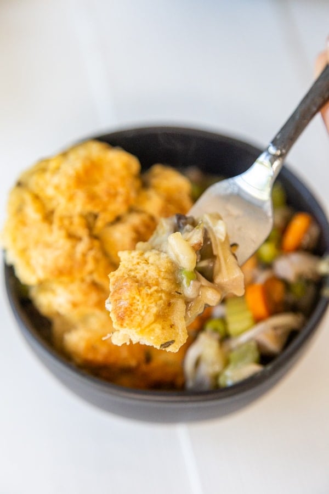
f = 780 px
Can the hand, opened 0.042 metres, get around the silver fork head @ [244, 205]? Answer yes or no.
yes

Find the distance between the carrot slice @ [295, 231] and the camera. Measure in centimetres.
31.8 centimetres

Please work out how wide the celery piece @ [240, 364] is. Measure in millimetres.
12 millimetres

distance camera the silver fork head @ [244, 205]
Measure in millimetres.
260 millimetres

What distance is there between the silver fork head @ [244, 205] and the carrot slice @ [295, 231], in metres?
0.065 metres

